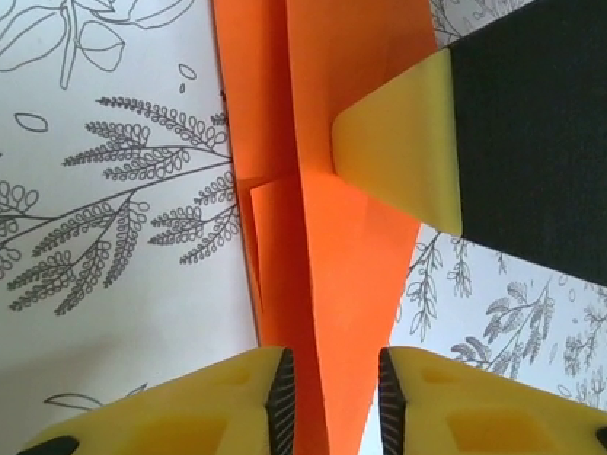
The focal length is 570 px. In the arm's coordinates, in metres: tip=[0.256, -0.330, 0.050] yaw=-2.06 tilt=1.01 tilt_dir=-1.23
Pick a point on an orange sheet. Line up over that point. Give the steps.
Orange sheet: pixel (323, 16)
Spot straight below the gripper: (211, 357)
Gap right in the picture ≈ 0.021 m
Gap up in the picture ≈ 0.080 m
Picture right, in the arm's axes = (cos(yaw), sin(yaw)) = (cos(-2.06), sin(-2.06)) = (-0.470, -0.883)
Picture up, in the arm's axes = (-sin(yaw), cos(yaw)) = (0.883, -0.470)
Move = gap right · picture right + gap up · picture up = 0.021 · (-0.470, -0.883) + 0.080 · (0.883, -0.470) = (0.061, -0.056) m
Target = tip + move = (0.256, -0.330) + (0.061, -0.056) = (0.317, -0.386) m
Length of the move = √(0.061² + (-0.056)²) = 0.083 m
Already lined up (within 0.02 m)? 0.083 ≥ 0.02, so no
